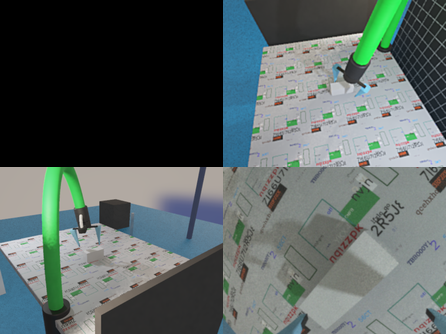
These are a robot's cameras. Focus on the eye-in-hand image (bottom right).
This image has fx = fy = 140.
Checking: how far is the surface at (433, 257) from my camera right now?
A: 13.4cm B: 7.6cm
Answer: A: 13.4cm
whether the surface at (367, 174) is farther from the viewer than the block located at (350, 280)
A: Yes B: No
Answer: A: Yes
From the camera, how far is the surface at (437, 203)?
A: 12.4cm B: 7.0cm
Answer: A: 12.4cm
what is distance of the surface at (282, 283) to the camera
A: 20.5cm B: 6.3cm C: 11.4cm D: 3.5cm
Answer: A: 20.5cm
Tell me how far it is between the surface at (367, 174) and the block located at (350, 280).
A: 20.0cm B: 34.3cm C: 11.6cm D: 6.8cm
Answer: C: 11.6cm
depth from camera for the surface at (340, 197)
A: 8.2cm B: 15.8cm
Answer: B: 15.8cm
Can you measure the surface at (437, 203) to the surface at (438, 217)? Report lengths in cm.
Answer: 1.6cm
